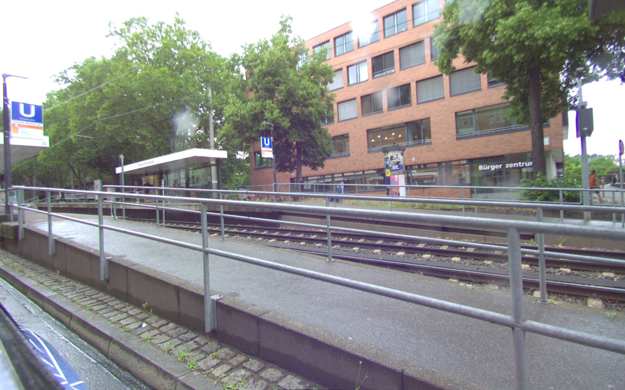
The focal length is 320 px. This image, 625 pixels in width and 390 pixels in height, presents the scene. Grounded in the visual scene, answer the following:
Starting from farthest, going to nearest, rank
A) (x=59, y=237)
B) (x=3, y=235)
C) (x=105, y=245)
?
(x=3, y=235) > (x=59, y=237) > (x=105, y=245)

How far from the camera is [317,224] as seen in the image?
13313 millimetres

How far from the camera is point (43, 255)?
6317mm

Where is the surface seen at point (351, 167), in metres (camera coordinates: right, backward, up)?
(4.29, -31.94, 2.55)

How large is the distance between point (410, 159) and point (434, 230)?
18.8 m

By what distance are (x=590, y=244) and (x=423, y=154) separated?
2022cm

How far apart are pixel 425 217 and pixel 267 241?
5252 mm

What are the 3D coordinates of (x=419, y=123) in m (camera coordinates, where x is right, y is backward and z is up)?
(10.30, -29.82, 6.26)

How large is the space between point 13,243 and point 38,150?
7.31 meters

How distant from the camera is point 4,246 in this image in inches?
335

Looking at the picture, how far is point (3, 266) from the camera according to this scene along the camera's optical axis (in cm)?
666

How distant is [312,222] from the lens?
1349 cm

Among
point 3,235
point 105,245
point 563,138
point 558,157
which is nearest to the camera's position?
point 105,245

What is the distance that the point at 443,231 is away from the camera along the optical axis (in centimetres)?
1036

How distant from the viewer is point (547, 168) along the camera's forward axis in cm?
1454

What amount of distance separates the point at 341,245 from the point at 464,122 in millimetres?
24823

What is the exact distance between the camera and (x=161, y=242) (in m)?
5.80

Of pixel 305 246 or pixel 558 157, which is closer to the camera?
pixel 305 246

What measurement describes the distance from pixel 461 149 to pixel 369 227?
17.7m

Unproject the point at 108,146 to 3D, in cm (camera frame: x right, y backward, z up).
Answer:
(-2122, -3468, 491)

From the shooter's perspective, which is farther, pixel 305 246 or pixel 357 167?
pixel 357 167

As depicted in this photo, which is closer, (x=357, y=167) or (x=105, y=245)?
(x=105, y=245)

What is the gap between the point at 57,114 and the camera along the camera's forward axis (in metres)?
34.3
